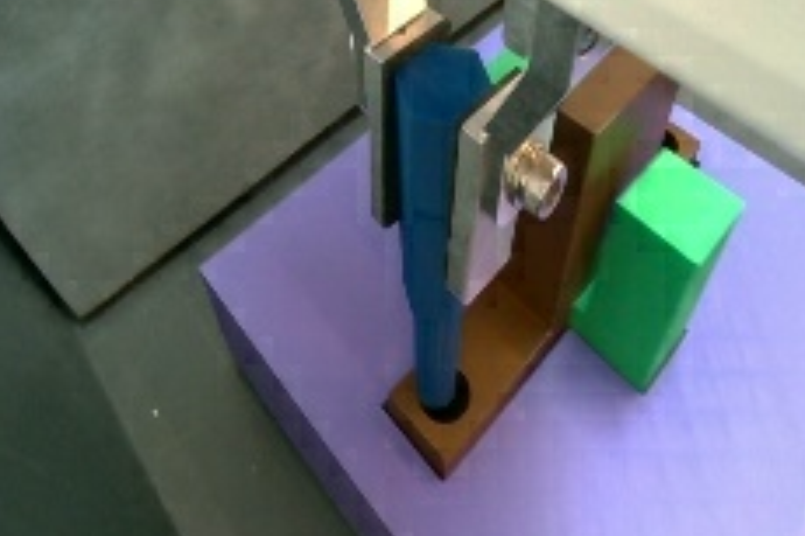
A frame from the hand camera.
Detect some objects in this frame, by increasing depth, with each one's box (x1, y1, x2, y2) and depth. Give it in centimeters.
- brown bracket: [385, 49, 700, 476], 16.4 cm
- green block: [570, 151, 746, 392], 17.3 cm

